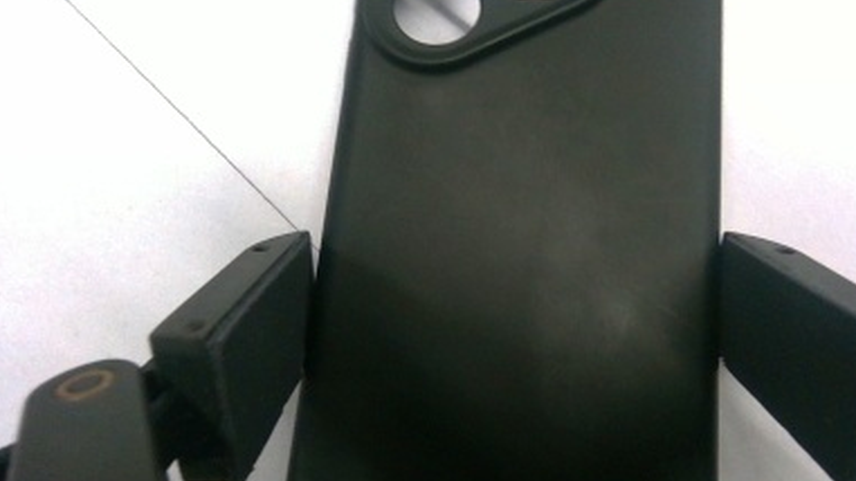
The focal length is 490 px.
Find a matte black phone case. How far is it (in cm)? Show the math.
Location: (511, 383)
Edges: (327, 232), (718, 237)
Size in pixels = sqrt((718 - 327)^2 + (237 - 232)^2) = 391 px
Real size ≈ 7.1 cm
Depth = focal length * real size / size in pixels = 490 * 7.1 / 391 = 8.9 cm
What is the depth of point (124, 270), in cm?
10.3
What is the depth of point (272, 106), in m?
0.108
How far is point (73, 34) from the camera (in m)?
0.112
